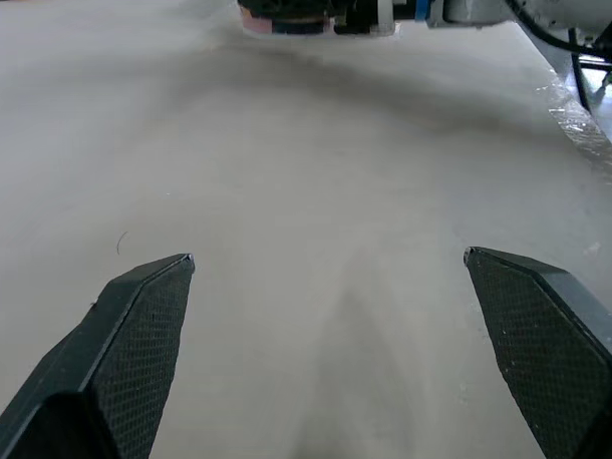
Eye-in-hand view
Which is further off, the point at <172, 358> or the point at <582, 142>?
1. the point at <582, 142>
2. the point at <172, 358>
1. the point at <582, 142>
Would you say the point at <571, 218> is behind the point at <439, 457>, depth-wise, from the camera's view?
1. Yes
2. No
1. Yes
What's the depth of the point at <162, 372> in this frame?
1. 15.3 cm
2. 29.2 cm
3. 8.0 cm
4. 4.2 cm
3. 8.0 cm
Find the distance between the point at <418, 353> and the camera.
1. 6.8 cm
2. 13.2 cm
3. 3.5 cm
2. 13.2 cm
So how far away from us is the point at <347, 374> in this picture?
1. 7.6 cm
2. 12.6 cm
2. 12.6 cm
